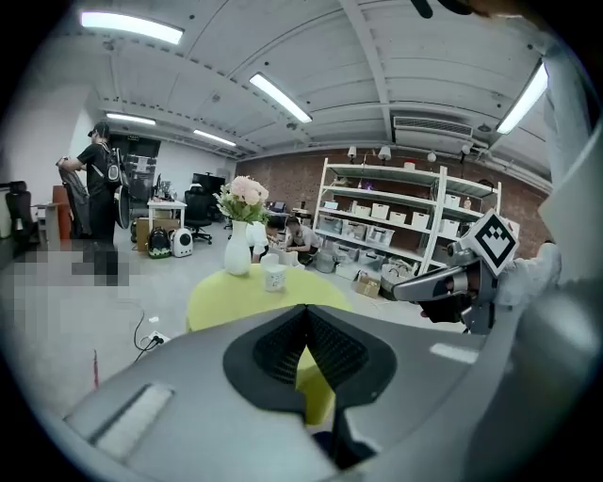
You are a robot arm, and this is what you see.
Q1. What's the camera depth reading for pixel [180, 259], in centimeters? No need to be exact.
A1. ~167 cm

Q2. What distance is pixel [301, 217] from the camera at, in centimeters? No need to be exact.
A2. ~321 cm

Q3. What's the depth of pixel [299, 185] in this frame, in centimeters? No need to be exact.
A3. ~361 cm

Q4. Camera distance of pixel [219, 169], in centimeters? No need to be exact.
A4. ~462 cm

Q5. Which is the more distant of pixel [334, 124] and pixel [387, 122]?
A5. pixel [334, 124]

